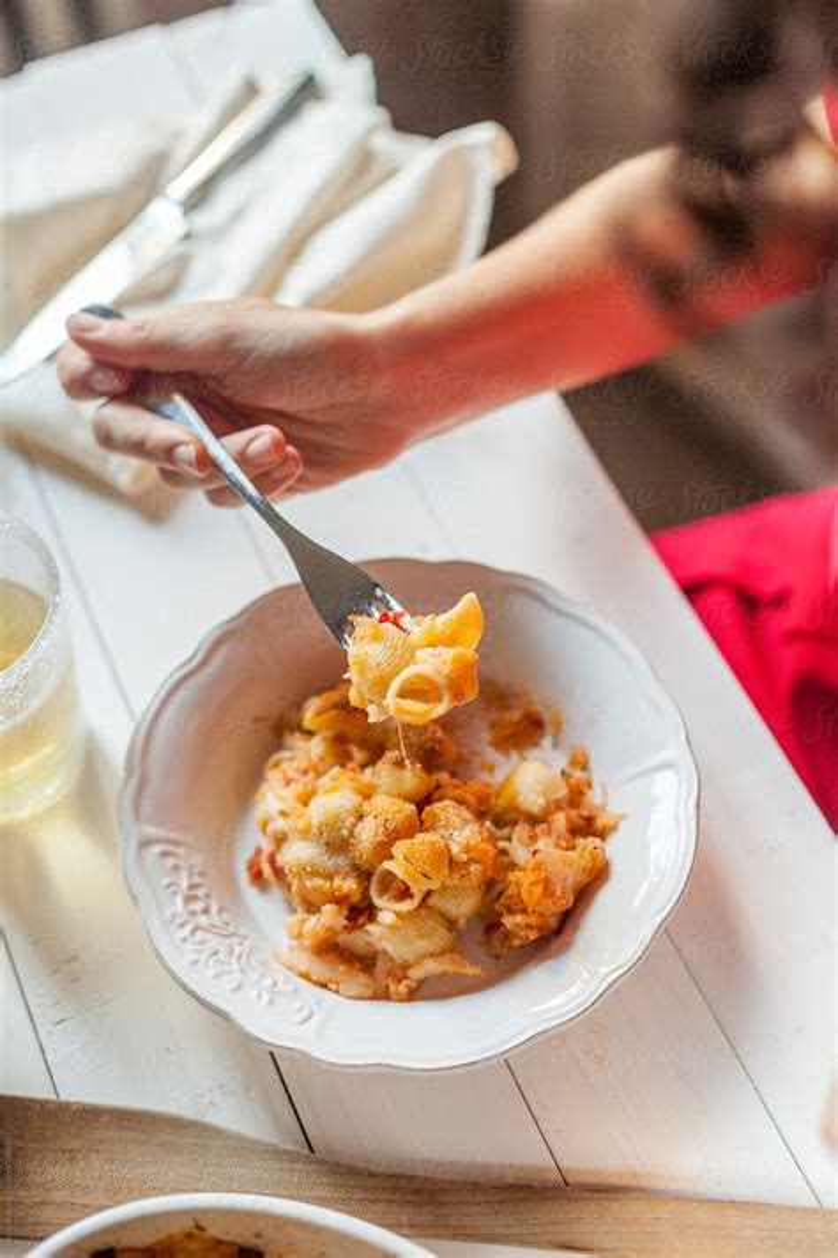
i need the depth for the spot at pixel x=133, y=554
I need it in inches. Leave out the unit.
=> 37.6
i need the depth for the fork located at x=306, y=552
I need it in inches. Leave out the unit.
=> 33.2
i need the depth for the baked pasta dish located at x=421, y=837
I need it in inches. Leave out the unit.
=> 31.3
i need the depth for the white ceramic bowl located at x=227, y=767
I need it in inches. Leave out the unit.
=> 34.0
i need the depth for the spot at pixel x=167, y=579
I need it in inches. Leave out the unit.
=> 37.3
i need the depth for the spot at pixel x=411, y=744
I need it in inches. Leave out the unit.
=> 33.3
